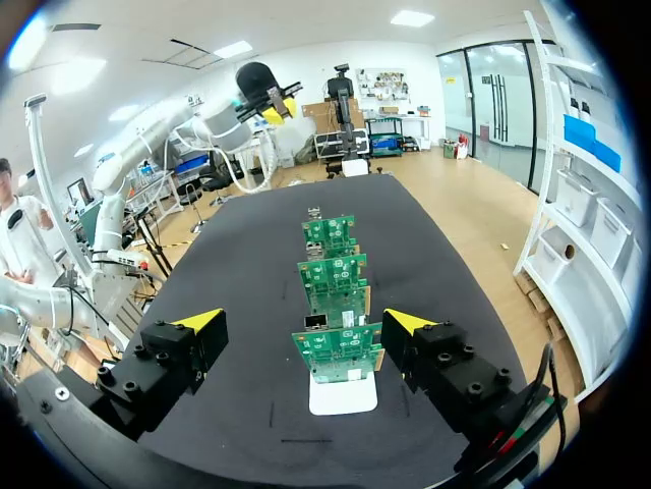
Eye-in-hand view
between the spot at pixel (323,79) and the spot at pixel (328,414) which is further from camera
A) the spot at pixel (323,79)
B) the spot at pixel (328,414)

A

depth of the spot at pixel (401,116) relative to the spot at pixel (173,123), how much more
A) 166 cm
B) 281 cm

B

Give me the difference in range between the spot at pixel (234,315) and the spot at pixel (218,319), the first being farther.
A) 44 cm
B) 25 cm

B

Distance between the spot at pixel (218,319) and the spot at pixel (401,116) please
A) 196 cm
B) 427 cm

B

